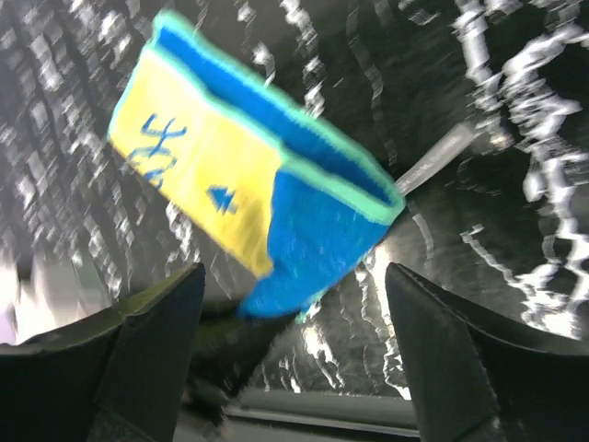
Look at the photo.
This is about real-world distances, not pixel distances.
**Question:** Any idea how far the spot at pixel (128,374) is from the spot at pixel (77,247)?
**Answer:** From the spot at pixel (128,374) to the spot at pixel (77,247) it is 46.5 centimeters.

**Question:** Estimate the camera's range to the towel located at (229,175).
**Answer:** The z-distance from the camera to the towel located at (229,175) is 30.3 centimeters.

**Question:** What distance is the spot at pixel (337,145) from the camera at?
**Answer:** Measured from the camera, the spot at pixel (337,145) is 25.5 centimeters away.

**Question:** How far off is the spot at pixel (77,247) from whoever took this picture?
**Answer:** The spot at pixel (77,247) lies at roughly 47.3 centimeters from the camera.

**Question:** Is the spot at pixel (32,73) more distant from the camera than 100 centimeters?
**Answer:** No

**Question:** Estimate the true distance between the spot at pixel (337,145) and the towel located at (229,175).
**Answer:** The Euclidean distance from the spot at pixel (337,145) to the towel located at (229,175) measures 9.9 centimeters.

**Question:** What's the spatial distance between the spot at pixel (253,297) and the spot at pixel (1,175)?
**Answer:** Between the spot at pixel (253,297) and the spot at pixel (1,175), the distance is 52.1 centimeters.

